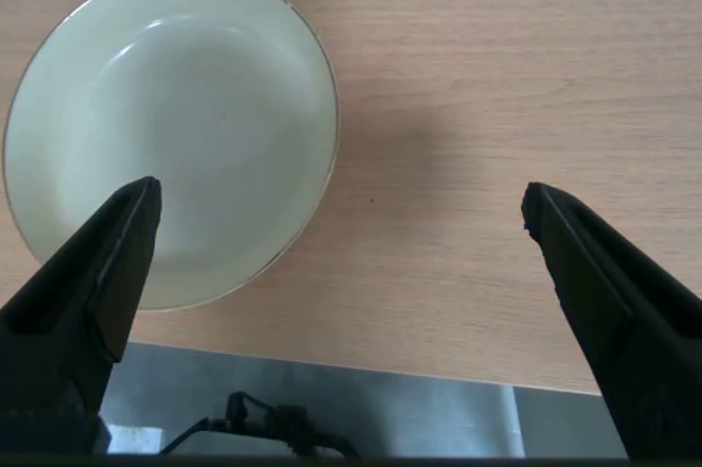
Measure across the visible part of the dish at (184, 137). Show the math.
Real span ≈ 14.0 cm
Opposite edges: (29, 64), (319, 201)
Span in pixels = sqrt((319 - 29)^2 + (201 - 64)^2) = 321 px
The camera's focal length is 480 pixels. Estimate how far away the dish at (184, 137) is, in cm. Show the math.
Depth = focal length * real span / span in pixels = 480 * 14.0 / 321 = 20.9 cm
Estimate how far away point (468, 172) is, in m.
0.198
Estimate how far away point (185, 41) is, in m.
0.230
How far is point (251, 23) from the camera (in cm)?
22.4
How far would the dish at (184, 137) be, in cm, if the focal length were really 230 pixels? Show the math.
Depth = focal length * real span / span in pixels = 230 * 14.0 / 321 = 10.0 cm
